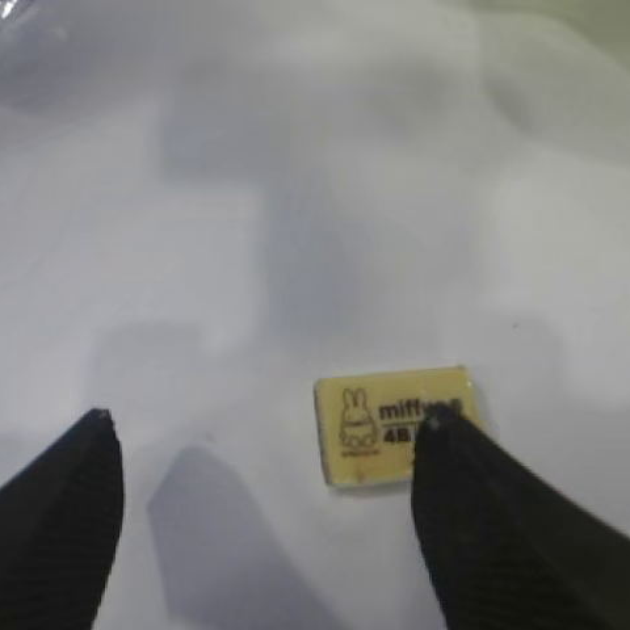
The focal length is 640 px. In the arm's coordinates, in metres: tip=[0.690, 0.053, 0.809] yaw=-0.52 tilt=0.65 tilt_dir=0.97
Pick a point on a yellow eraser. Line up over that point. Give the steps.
Yellow eraser: at (394, 425)
Spot straight below the gripper: (258, 426)
Gap right in the picture ≈ 0.028 m
Gap up in the picture ≈ 0.000 m
Picture right, in the arm's axes = (cos(yaw), sin(yaw)) = (cos(-0.52), sin(-0.52)) = (0.868, -0.497)
Picture up, in the arm's axes = (-sin(yaw), cos(yaw)) = (0.497, 0.868)
Move = gap right × picture right + gap up × picture up = 0.028 × (0.868, -0.497) + 0.000 × (0.497, 0.868) = (0.024, -0.014) m
Goal = tip + move = (0.690, 0.053) + (0.024, -0.014) = (0.714, 0.039) m
Length of the move = √(0.024² + (-0.014)²) = 0.028 m
Lined up before the move (within 0.02 m)? 0.028 ≥ 0.02, so no
